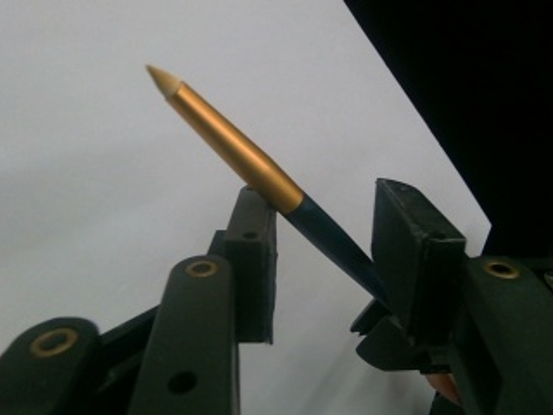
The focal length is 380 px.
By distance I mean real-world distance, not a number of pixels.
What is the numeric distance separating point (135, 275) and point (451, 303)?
5.50 inches

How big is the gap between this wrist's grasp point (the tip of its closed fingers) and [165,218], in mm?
109

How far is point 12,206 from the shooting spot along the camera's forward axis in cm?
15.4

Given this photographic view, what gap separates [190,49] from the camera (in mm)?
258

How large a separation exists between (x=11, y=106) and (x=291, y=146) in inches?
6.77

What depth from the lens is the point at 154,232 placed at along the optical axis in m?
0.188

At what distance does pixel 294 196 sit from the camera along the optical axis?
0.099 m

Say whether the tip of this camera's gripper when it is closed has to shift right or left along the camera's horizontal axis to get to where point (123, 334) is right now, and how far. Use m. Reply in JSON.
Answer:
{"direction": "left", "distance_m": 0.042}

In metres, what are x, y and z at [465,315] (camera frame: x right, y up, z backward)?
(0.037, -0.021, -0.073)

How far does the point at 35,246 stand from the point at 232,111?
149 mm

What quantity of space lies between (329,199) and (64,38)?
0.194 metres

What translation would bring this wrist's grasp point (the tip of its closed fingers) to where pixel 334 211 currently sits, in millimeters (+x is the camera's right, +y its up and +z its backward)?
(31, -1, -174)

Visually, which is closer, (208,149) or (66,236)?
(66,236)

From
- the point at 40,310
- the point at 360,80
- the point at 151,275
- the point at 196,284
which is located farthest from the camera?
the point at 360,80

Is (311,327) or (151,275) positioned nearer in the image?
(151,275)

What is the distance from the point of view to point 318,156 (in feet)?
0.983

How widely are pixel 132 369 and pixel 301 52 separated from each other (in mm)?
332

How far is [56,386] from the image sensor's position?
1.98 inches

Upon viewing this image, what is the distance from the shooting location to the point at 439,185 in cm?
41.9

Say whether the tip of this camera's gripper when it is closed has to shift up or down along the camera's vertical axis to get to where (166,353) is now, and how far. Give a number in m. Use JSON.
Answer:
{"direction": "down", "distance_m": 0.019}

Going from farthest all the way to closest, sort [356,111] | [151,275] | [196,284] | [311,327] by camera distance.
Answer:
[356,111], [311,327], [151,275], [196,284]

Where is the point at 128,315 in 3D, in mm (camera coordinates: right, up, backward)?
(-64, -47, -164)

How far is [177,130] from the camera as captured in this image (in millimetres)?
222

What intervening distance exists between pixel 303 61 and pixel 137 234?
0.772 ft

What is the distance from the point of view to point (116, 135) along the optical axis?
196 millimetres

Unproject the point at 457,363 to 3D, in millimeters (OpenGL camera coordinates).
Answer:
(36, -32, -74)

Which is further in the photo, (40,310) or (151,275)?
(151,275)
